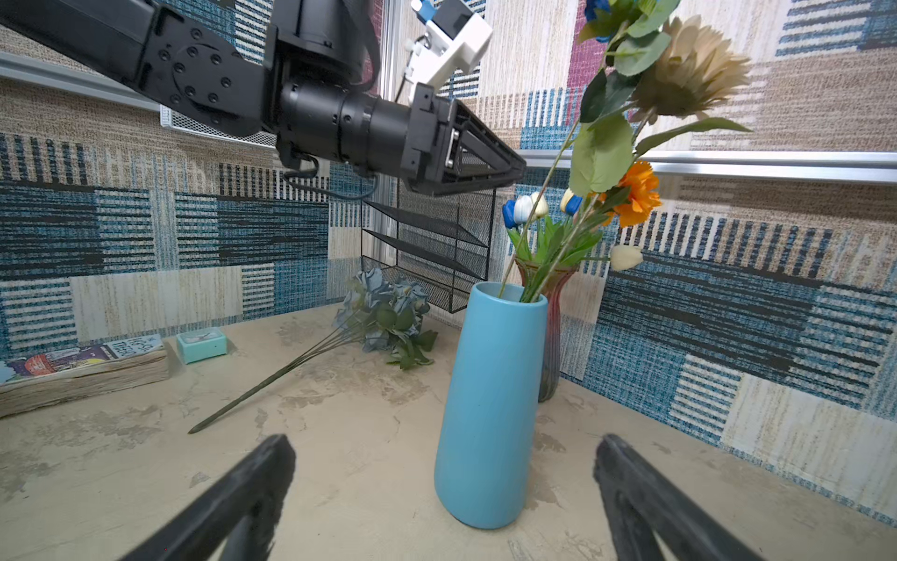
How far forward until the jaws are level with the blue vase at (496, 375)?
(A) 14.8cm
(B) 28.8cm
A

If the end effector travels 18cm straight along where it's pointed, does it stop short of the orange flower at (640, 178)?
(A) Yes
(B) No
A

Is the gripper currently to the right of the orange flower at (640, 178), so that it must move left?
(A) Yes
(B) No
B

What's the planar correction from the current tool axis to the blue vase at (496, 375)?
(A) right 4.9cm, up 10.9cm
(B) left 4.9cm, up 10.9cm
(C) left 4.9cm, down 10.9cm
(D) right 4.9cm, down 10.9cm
D

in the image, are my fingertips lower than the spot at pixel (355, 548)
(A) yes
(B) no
B

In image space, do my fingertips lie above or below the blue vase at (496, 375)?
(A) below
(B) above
A

